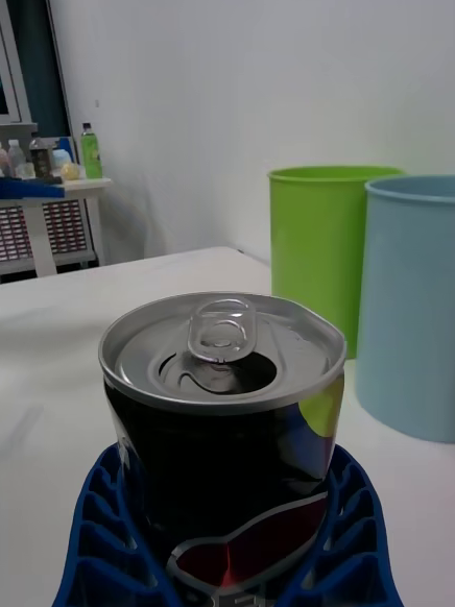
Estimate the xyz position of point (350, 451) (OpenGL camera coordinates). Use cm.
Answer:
(11.1, -13.4, -37.0)

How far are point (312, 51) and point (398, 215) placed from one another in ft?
1.432

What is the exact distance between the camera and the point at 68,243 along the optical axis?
3413 millimetres

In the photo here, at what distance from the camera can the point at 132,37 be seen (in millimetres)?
1401

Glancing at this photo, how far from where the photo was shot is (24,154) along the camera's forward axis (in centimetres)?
164.5

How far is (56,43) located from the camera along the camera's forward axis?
2.960 metres

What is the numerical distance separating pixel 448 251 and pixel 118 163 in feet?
6.395

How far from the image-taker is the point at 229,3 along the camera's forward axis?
81.5 centimetres

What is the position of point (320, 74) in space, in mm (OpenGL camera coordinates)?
(142, 348, -626)

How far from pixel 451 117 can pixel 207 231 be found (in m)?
0.774

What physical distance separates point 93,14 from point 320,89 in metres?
1.682

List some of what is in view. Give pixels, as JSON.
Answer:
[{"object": "aluminum can", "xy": [222, 423]}]

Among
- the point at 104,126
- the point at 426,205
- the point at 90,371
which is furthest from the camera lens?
the point at 104,126

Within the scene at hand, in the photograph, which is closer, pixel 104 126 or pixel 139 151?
pixel 139 151

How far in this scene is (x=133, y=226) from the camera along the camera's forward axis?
1.997 metres

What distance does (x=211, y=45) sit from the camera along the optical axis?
0.913 meters

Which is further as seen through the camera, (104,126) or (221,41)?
(104,126)

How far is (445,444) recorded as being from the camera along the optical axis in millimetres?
373
